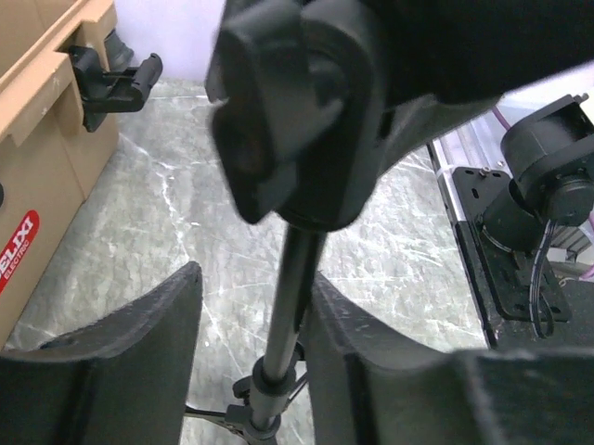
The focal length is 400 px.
Of the point at <56, 270> and the point at <505, 208>, the one sitting further away is the point at <505, 208>.
Measured point to point, the point at <65, 424> and the point at <16, 229> are 30.0 centimeters apart.
Of the point at <133, 326> and the point at <82, 295>, the one nearer the lens is the point at <133, 326>.
The z-distance from the camera to the point at <519, 159> is 36.7 centimeters.
The distance separating the point at <56, 270> and the point at <519, 159> is roughly 43.0 centimeters.
